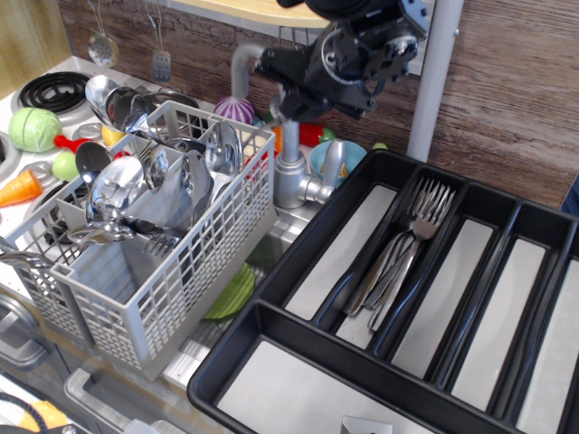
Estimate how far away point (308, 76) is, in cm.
42.5
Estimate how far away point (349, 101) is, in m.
0.452
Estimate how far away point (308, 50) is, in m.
0.444
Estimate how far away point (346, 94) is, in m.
0.452
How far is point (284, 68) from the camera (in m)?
0.434
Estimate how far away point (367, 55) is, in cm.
36.9
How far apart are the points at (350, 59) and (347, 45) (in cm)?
1.0
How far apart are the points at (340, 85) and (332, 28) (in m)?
0.042
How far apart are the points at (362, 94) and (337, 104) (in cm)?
2.3
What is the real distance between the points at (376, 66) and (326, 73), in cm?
4.6
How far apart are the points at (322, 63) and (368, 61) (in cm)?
4.6
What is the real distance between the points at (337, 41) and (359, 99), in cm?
7.6
